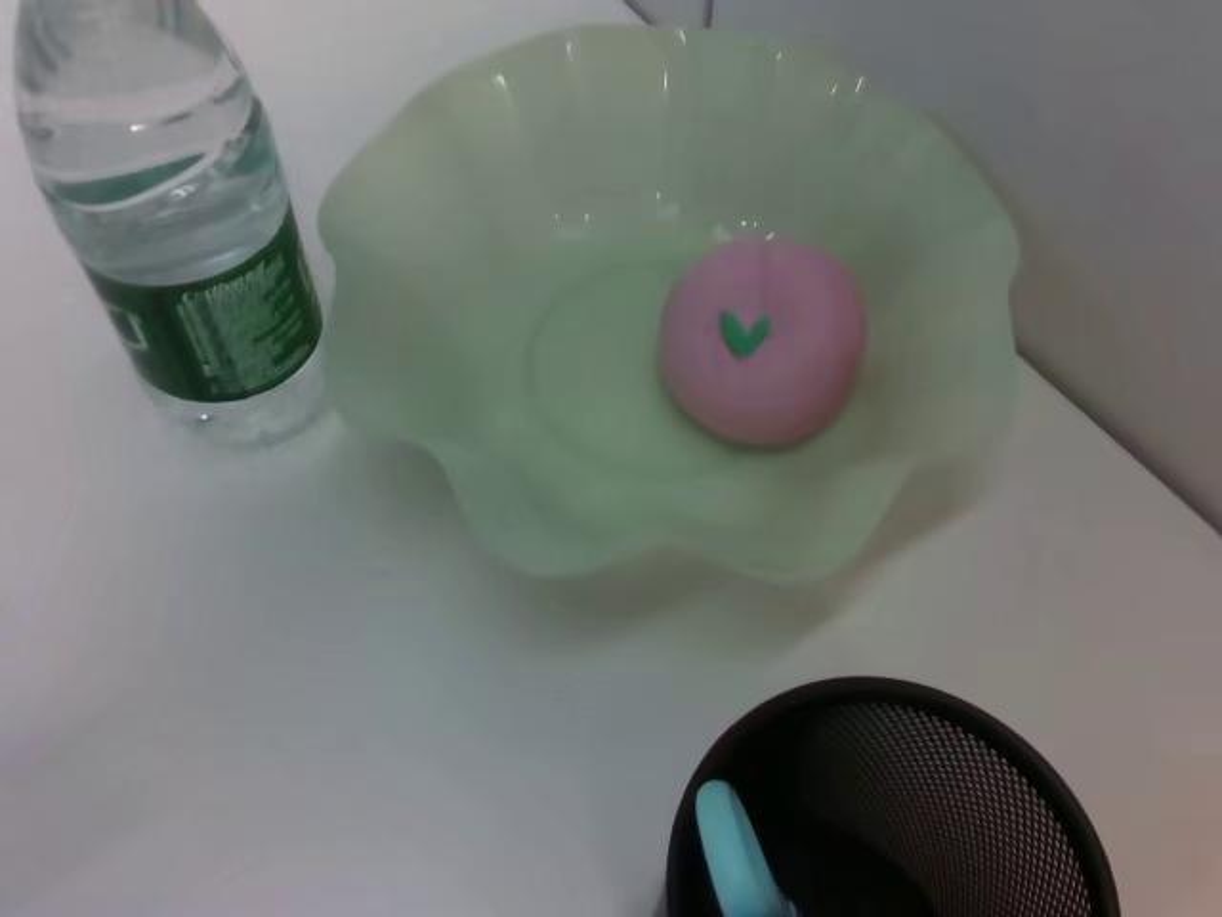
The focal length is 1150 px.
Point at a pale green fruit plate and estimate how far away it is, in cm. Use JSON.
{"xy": [516, 228], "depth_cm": 40.8}
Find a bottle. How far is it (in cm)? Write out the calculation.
Location: (149, 148)
Opposite edges: (71, 243), (283, 182)
Size in pixels = √((283 - 71)² + (243 - 182)²) = 221 px
Real size ≈ 5.5 cm
Distance = focal length · real size / size in pixels = 1150 · 5.5 / 221 = 28.6 cm
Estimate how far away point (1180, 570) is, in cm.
36.4
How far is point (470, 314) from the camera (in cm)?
39.1
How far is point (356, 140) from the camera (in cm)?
45.1
